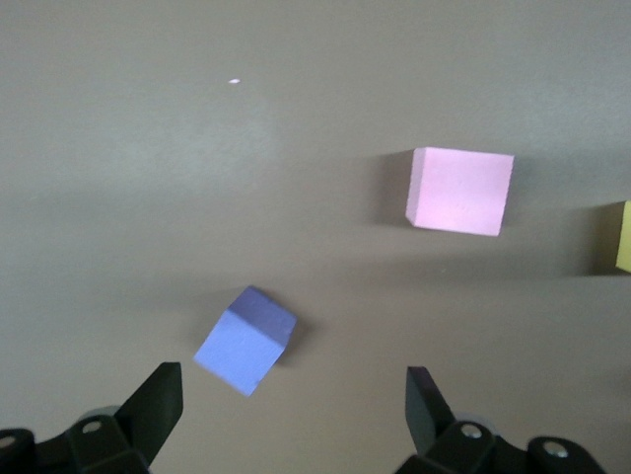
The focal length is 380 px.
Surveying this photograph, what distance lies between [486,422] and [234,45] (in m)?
0.43

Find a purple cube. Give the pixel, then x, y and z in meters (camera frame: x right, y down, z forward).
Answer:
(245, 340), at (-0.062, 0.083, 0.320)

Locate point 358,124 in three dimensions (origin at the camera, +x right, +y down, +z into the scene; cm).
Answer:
(3.5, -10.2, 33.4)

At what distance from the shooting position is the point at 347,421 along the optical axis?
1.298 ft

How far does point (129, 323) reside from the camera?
1.294 ft

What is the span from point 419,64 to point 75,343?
43.9cm

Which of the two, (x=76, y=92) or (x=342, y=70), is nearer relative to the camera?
(x=342, y=70)

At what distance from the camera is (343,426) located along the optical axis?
15.63 inches

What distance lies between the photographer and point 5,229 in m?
0.38

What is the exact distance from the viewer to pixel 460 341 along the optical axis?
1.203 feet

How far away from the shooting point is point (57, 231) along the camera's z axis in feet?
1.25

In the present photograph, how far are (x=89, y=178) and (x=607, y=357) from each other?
20.59 inches

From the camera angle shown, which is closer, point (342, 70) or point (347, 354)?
point (342, 70)

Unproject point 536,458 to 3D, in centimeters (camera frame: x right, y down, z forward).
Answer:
(5.3, 5.3, 9.2)

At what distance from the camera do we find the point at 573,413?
0.37 m

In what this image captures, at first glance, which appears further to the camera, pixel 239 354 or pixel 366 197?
pixel 366 197

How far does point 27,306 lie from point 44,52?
25.4 centimetres

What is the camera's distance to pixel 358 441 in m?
0.40
